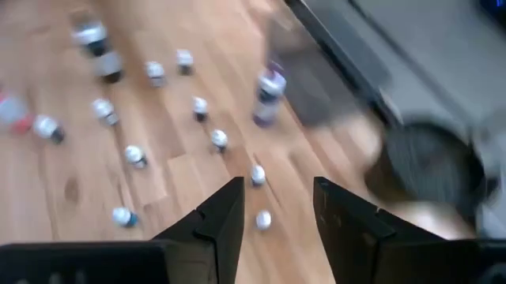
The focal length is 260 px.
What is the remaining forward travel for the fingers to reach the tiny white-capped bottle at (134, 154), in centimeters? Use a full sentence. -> The fingertips would draw level with the tiny white-capped bottle at (134, 154) after a forward move of 20.3 centimeters.
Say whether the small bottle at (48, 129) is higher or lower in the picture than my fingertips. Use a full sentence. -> In the picture, the small bottle at (48, 129) appears higher than the fingertips.
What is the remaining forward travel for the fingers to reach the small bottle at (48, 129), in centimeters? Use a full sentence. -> The fingertips would draw level with the small bottle at (48, 129) after a forward move of 22.3 centimeters.
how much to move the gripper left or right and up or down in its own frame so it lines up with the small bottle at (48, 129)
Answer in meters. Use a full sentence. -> Aligning the claw with the small bottle at (48, 129) in the gripper's frame takes 0.287 meters left and 0.044 meters down.
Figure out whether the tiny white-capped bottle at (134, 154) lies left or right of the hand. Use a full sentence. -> In this image, the tiny white-capped bottle at (134, 154) sits on the gripper's left.
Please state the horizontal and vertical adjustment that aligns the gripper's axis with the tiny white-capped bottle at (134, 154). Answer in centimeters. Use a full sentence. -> To center the tiny white-capped bottle at (134, 154) on the tool axis, the gripper moves 16.7 centimeters left and 7.1 centimeters down.
